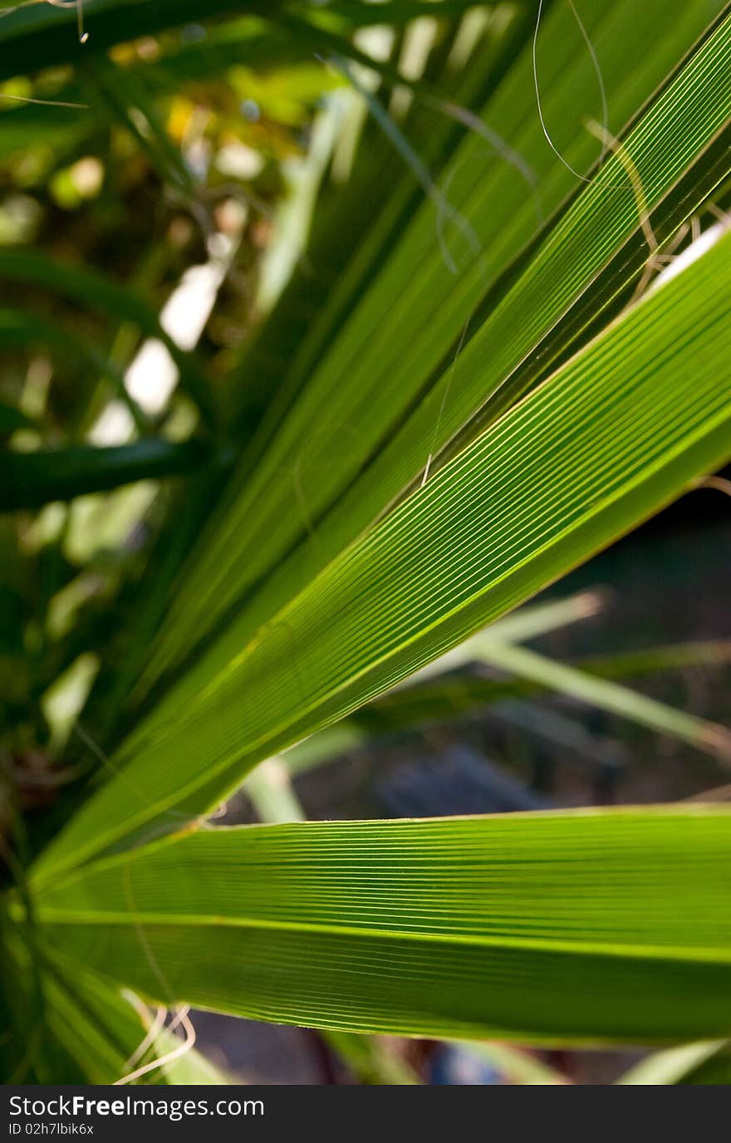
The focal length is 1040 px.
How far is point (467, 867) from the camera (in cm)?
16.2
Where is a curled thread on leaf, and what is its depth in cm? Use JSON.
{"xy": [152, 1038], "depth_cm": 22.3}
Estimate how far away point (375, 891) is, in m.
0.17
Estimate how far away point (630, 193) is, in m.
0.16
